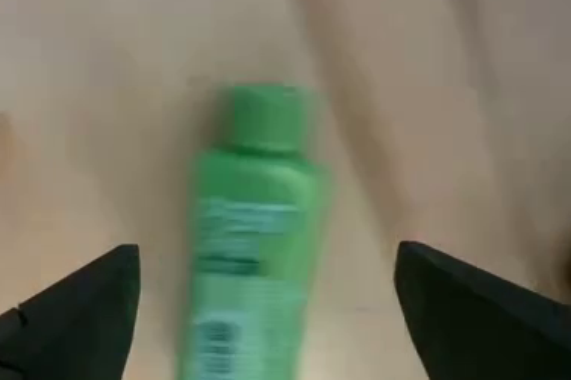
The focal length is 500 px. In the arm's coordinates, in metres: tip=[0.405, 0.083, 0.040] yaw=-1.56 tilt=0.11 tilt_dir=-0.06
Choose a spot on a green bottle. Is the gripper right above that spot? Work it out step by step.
Green bottle: pixel (259, 186)
Spot straight below the gripper: (271, 239)
Offset right in the picture ≈ -0.003 m
Offset up in the picture ≈ 0.014 m
Picture right, in the arm's axes = (cos(yaw), sin(yaw)) = (cos(-1.56), sin(-1.56)) = (0.011, -1.000)
Picture up, in the arm's axes = (-sin(yaw), cos(yaw)) = (1.000, 0.011)
Move = offset right × picture right + offset up × picture up = -0.003 × (0.011, -1.000) + 0.014 × (1.000, 0.011) = (0.014, 0.003) m
Target = tip + move = (0.405, 0.083) + (0.014, 0.003) = (0.419, 0.086) m
Length of the move = √(0.014² + 0.003²) = 0.014 m
Lined up (within 0.02 m)? 0.014 < 0.02, so yes
